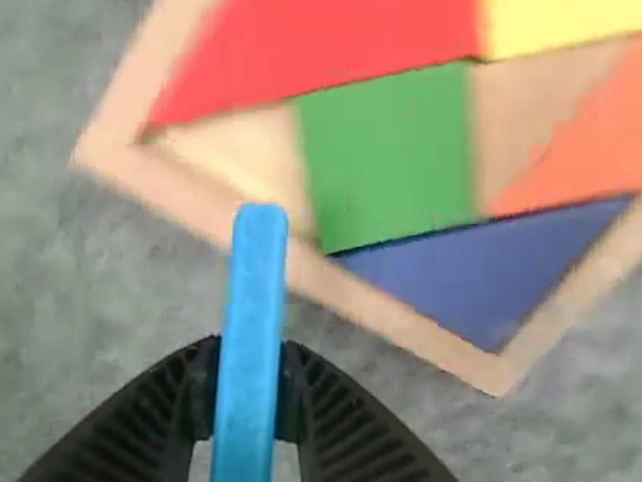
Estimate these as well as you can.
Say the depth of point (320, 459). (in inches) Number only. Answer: 3.8
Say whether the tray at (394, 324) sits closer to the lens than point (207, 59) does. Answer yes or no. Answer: no
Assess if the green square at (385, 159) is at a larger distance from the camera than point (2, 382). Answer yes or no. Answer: no
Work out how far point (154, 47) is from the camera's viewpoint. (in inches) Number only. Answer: 5.0
